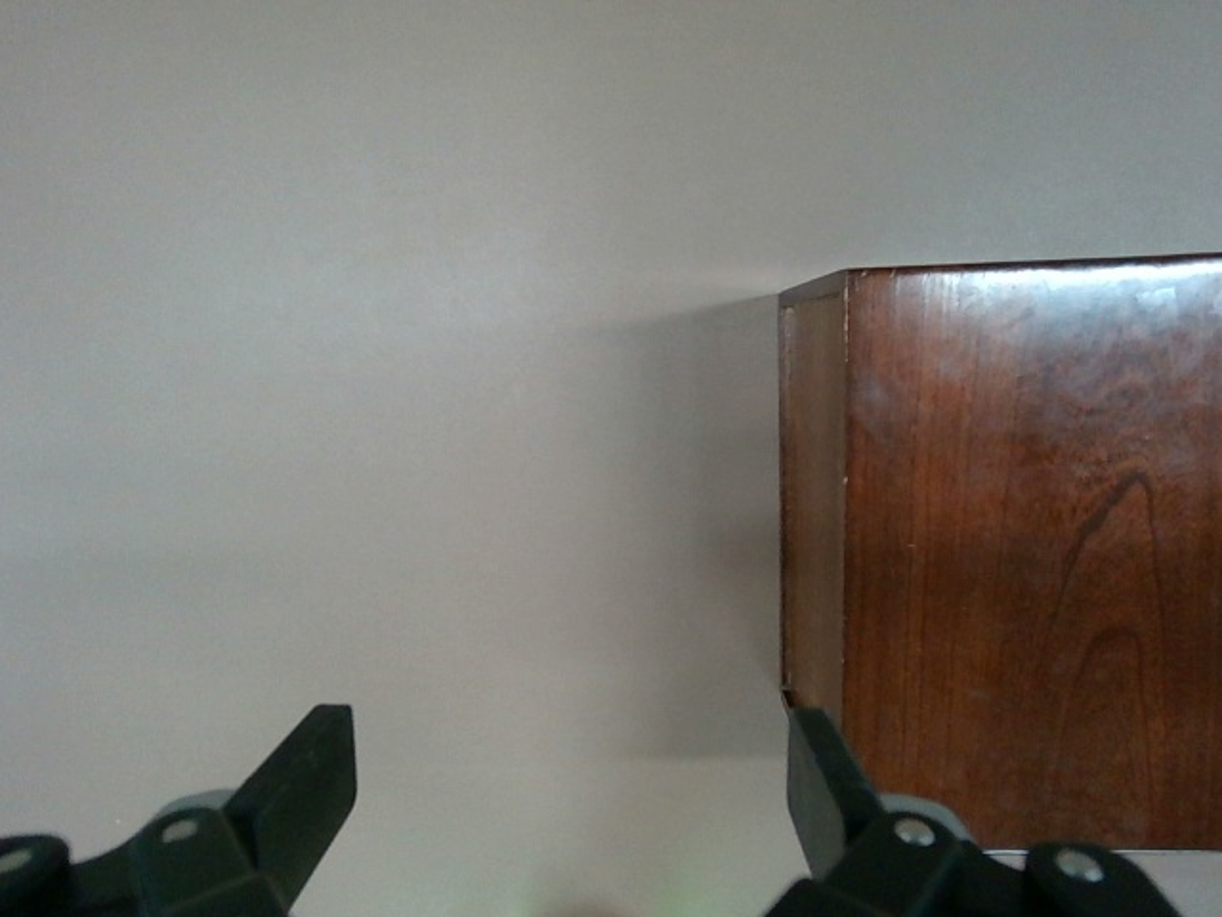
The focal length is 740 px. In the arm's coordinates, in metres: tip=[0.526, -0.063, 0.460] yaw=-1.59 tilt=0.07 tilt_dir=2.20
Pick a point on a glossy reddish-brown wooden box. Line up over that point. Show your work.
Glossy reddish-brown wooden box: pixel (1033, 554)
Going straight down, the gripper lands at: (634, 469)
Error right in the picture ≈ 0.227 m
Error up in the picture ≈ -0.024 m
Picture right, in the arm's axes = (cos(yaw), sin(yaw)) = (cos(-1.59), sin(-1.59)) = (-0.019, -1.000)
Picture up, in the arm's axes = (-sin(yaw), cos(yaw)) = (1.000, -0.019)
Move = error right × picture right + error up × picture up = 0.227 × (-0.019, -1.000) + (-0.024) × (1.000, -0.019) = (-0.028, -0.227) m
Goal = tip + move = (0.526, -0.063) + (-0.028, -0.227) = (0.498, -0.290) m
Distance to move = √((-0.028)² + (-0.227)²) = 0.229 m
Lined up before the move (within 0.02 m)? 0.229 ≥ 0.02, so no
